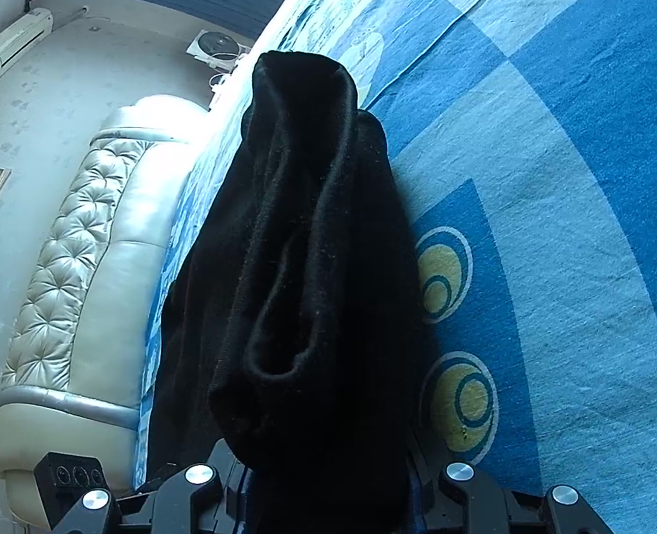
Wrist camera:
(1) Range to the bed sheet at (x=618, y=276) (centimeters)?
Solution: Somewhere near 6.9 cm.
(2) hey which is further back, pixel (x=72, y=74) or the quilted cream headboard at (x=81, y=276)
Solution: Pixel (x=72, y=74) is the farther one.
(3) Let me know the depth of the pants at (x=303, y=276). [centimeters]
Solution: Roughly 8.7 cm.
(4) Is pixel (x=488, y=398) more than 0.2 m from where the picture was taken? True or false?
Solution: False
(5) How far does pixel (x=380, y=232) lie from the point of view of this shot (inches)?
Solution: It's 4.6 in away.
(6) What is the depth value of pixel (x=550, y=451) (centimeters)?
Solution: 7.0 cm, roughly.
